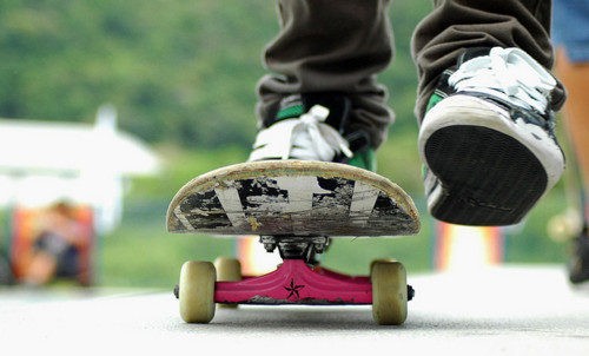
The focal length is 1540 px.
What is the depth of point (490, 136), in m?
1.21
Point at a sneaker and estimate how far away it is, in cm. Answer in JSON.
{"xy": [489, 139], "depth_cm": 121.9}
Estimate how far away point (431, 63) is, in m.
1.32
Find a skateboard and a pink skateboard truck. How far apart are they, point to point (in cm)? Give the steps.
Skateboard: pixel (295, 233), depth ~ 131.1 cm
Pink skateboard truck: pixel (302, 285), depth ~ 128.6 cm
Offset in the image plane ~ 4.3 cm
Depth offset = 131.1 - 128.6 = 2.5 cm
Total distance = sqrt(offset in the image plane**2 + depth offset**2) = sqrt(4.3**2 + 2.5**2) = 5.0 cm
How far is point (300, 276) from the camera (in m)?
1.29
